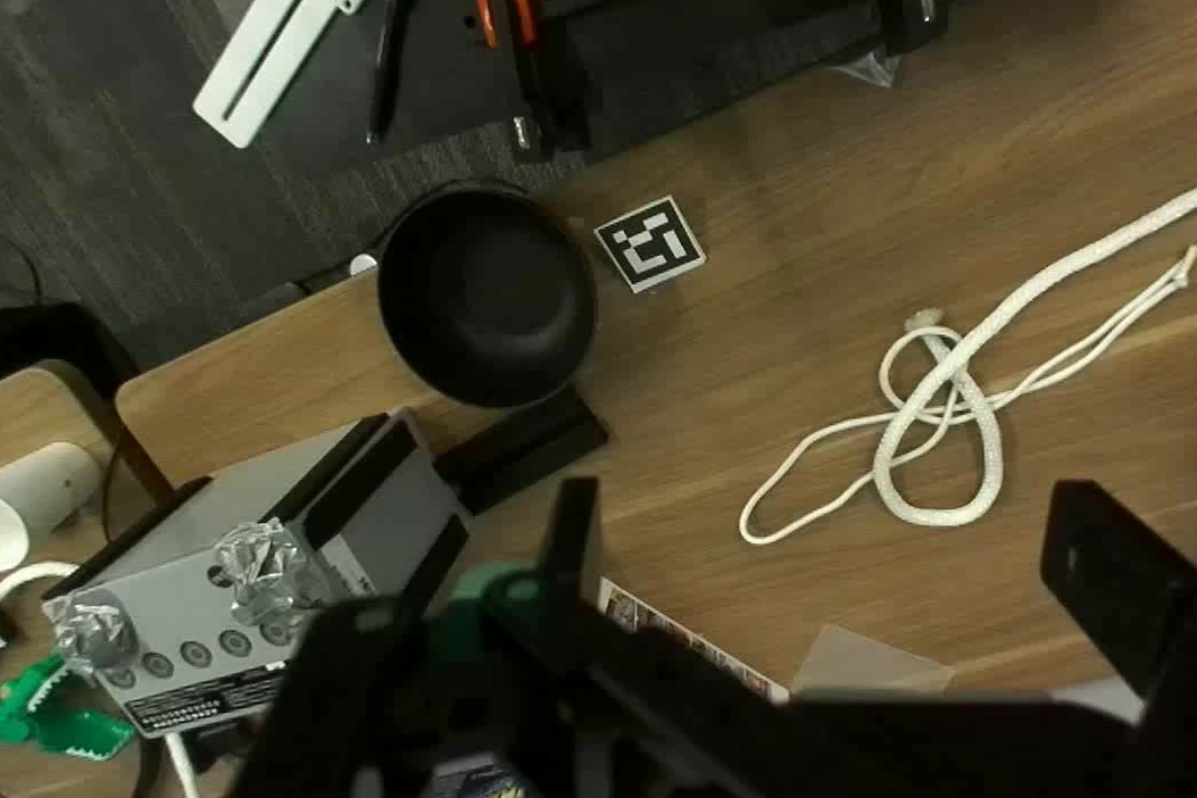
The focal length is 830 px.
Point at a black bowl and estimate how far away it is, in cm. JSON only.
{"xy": [491, 298], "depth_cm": 70.0}
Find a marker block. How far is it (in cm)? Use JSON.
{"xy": [651, 243], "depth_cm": 65.1}
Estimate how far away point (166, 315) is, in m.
1.633
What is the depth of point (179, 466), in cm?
81.8
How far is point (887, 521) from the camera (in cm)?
74.3
